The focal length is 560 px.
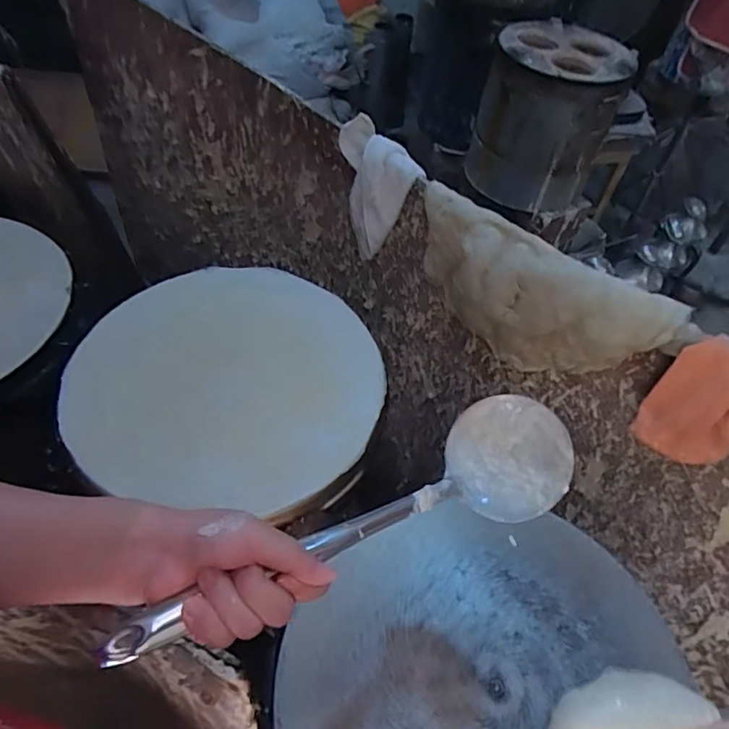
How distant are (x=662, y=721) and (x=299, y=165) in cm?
87.1

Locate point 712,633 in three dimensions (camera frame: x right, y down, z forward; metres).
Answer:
(0.490, 0.378, 0.789)

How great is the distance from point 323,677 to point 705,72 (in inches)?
89.99

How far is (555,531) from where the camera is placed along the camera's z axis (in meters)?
0.612

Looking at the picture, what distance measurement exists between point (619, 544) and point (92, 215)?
1.203 metres

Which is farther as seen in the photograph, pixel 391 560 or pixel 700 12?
pixel 700 12

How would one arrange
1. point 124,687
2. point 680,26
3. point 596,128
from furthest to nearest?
point 680,26, point 596,128, point 124,687

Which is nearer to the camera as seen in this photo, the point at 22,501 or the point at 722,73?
the point at 22,501

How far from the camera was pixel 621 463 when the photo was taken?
766 millimetres

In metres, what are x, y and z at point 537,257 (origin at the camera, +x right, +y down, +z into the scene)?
(0.216, -0.133, 0.700)

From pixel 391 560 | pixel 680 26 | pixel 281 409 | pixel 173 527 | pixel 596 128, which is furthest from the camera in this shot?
pixel 680 26

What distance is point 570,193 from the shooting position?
163.5 cm

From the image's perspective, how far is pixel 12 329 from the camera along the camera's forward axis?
0.752 m

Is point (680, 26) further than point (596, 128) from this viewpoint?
Yes

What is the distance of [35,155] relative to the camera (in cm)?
115.6

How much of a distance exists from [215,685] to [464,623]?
0.951 ft

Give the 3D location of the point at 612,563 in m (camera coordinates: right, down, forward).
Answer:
(0.264, 0.212, 0.598)

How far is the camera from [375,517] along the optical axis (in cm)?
38.9

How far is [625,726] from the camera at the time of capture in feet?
1.541

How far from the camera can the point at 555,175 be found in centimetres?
157.3

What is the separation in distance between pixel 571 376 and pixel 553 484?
36.6 centimetres

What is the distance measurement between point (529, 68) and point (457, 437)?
4.396ft

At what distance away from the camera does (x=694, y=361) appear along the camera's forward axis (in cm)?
60.9
